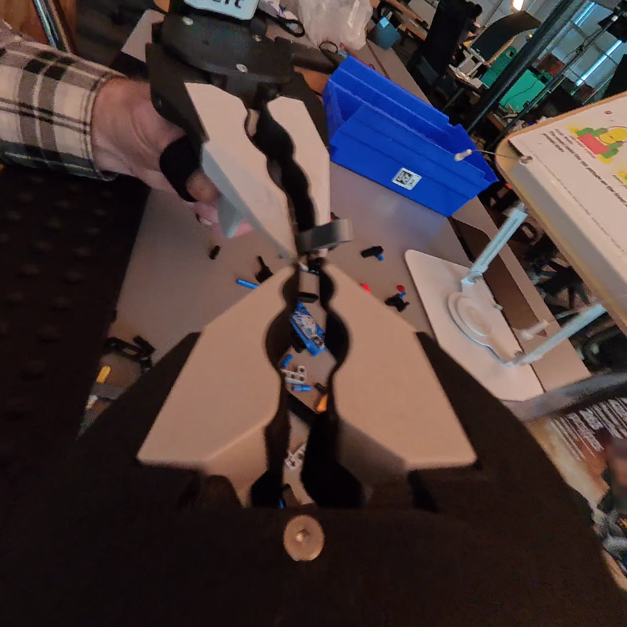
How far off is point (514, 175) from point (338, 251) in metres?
0.219

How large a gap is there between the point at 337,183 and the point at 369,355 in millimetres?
486

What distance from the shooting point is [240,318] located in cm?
9.9

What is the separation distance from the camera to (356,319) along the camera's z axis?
10.0 centimetres

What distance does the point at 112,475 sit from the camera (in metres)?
0.061

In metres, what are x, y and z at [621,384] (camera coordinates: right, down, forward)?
(0.209, 0.047, 0.241)

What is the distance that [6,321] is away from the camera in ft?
0.629

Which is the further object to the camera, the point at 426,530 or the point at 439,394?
the point at 439,394

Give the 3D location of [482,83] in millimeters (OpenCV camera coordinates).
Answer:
(1272, -1746, 2547)

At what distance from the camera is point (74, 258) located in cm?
23.0

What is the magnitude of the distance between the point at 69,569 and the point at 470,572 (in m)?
0.056

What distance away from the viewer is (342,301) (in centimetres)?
10.7

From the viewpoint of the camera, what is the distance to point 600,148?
14.66 inches

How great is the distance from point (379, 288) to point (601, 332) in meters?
1.317

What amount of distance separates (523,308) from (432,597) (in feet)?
2.095

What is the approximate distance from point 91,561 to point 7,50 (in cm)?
32.8

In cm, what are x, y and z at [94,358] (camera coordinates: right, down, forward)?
(-13.4, 2.6, 21.0)

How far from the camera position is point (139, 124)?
203 mm

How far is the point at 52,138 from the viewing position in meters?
0.239
